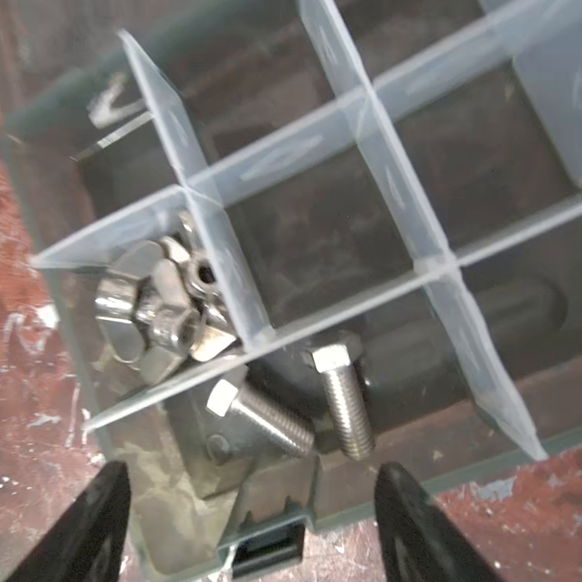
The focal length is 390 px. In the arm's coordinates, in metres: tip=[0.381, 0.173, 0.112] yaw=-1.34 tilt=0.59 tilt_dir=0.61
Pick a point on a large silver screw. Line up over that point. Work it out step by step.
Large silver screw: pixel (333, 359)
Where the gripper would land: (292, 382)
Gap right in the image ≈ 0.020 m
Gap up in the image ≈ 0.016 m
Image right, in the arm's axes = (cos(yaw), sin(yaw)) = (cos(-1.34), sin(-1.34)) = (0.229, -0.973)
Image up, in the arm's axes = (-sin(yaw), cos(yaw)) = (0.973, 0.229)
Move = gap right × image right + gap up × image up = 0.020 × (0.229, -0.973) + 0.016 × (0.973, 0.229) = (0.020, -0.016) m
Goal = tip + move = (0.381, 0.173) + (0.020, -0.016) = (0.401, 0.157) m
Distance to move = √(0.020² + (-0.016)²) = 0.026 m
Lined up already (within 0.02 m)? 0.026 ≥ 0.02, so no
